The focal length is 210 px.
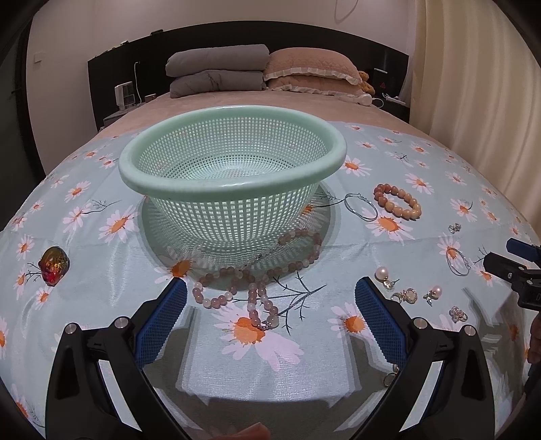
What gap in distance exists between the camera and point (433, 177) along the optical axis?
0.320 meters

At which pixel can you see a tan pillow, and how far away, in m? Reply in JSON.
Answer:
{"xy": [311, 68], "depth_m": 1.046}

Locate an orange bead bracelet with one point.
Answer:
[397, 201]

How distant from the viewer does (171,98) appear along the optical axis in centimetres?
101.6

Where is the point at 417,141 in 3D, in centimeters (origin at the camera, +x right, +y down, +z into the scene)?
(46.9, -24.7, 50.7)

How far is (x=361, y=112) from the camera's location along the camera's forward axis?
0.769 metres

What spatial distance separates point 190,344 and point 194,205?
89 mm

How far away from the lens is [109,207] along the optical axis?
0.679 ft

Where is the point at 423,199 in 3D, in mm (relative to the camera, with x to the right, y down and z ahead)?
(233, -31, 254)

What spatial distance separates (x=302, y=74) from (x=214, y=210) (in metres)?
1.369

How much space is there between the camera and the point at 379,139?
448mm

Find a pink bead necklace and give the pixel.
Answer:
(261, 285)

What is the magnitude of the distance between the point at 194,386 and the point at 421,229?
0.271 meters

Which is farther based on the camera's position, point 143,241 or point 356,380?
point 143,241

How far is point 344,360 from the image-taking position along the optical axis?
0.345 feet

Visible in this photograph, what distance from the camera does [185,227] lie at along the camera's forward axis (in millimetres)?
153

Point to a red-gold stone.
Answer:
(53, 266)

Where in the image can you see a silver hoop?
(361,206)

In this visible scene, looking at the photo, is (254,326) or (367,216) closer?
(254,326)

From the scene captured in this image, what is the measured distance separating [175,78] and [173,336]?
5.053ft

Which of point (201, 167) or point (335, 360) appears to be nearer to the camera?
point (335, 360)

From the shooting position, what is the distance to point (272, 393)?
89 millimetres

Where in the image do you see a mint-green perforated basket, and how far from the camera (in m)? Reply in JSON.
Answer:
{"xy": [233, 169], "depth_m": 0.266}
